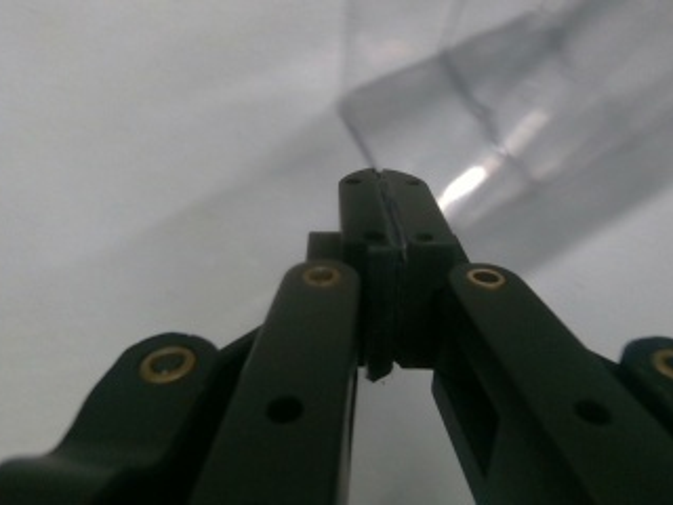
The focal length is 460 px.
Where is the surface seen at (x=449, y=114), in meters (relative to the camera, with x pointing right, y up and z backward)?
(0.037, 0.045, -0.147)

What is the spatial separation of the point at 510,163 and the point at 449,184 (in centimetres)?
2.2

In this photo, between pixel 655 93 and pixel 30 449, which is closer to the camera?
pixel 30 449

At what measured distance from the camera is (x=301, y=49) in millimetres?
152

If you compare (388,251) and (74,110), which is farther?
(74,110)

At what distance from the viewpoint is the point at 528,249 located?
0.444 feet

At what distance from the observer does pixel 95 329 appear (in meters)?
0.124

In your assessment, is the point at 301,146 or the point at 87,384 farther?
the point at 301,146

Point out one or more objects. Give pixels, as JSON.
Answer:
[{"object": "clear organiser", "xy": [499, 108]}]

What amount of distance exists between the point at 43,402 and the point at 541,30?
7.62 inches

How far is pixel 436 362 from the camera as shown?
0.089m

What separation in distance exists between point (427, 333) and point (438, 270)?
0.013 meters

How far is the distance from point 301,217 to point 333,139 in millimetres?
28

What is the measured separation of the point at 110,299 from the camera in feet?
0.415

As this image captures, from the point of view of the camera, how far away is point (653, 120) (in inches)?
5.87

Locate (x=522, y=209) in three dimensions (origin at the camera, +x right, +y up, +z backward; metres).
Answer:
(0.057, 0.013, -0.139)

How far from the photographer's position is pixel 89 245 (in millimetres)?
131

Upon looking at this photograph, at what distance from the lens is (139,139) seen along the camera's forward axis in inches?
5.53
